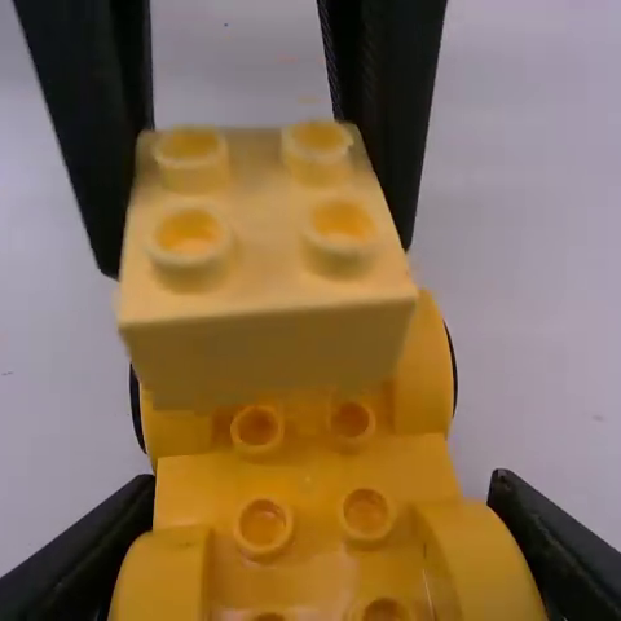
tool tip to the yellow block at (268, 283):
5.5 centimetres
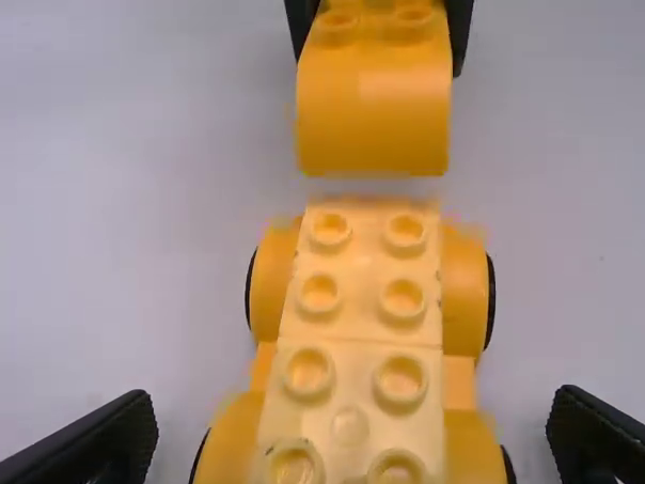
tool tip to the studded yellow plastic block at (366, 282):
3.1 centimetres
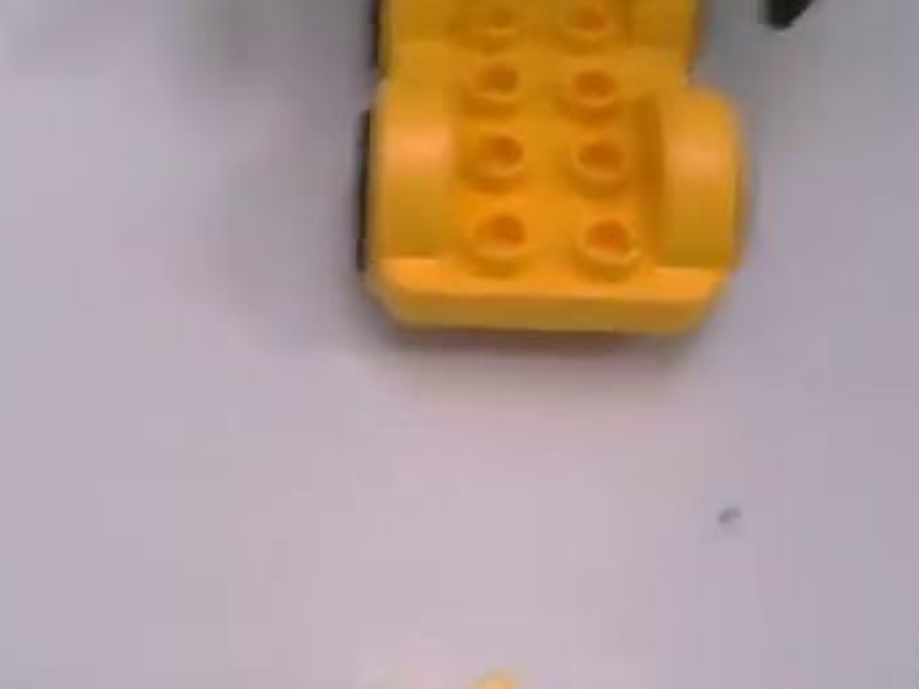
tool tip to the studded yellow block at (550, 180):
9.1 centimetres
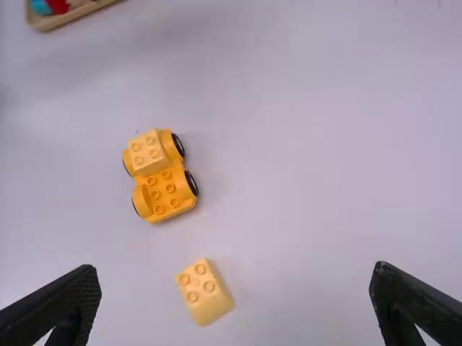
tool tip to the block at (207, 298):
15.3 centimetres
